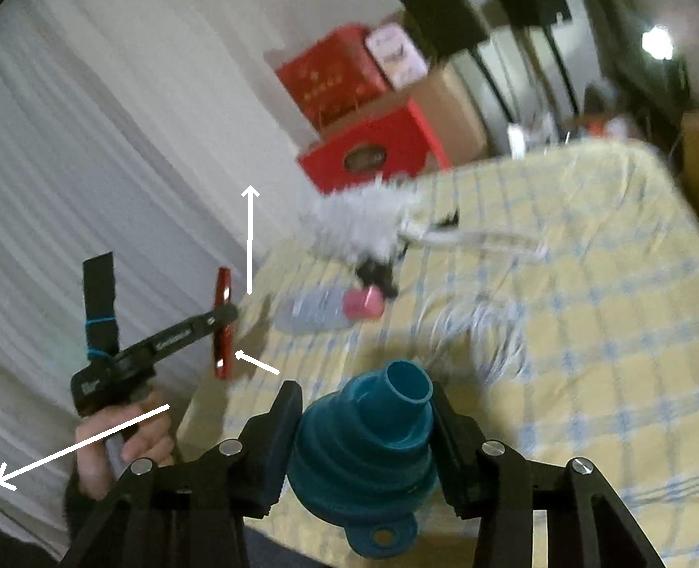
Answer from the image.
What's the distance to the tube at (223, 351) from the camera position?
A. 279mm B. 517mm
A

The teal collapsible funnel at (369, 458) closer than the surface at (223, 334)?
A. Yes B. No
A

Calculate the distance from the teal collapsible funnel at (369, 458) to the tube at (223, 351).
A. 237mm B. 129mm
A

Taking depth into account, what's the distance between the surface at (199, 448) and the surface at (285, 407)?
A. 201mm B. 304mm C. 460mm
B

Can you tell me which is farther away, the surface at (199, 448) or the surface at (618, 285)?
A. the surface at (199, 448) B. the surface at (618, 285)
A

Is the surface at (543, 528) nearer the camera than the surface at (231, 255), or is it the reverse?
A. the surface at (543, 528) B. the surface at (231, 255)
A

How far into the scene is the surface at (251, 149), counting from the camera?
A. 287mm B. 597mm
B

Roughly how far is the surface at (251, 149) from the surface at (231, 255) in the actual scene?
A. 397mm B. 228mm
B

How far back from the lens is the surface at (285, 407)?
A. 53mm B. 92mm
B

